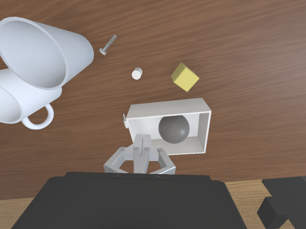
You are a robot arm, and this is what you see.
[request] Should the jaws be shifted right to match up with the bin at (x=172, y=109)? (yes/no)
[reply] Yes.
[request] To get the tool pointing straight at the mug at (x=24, y=100), which way do I go and by how much, in inches? Roughly is fine.
[reply] 7 inches to the left, 1 inch up.
[request] How far above or below the gripper's pointing line is the bolt in the wrist camera image, in inches? Roughly is fine.
[reply] 4 inches up.
[request] Does the TCP fall short of the cup at (x=42, y=53) after 1 inch along its heading? (yes/no)
[reply] Yes.
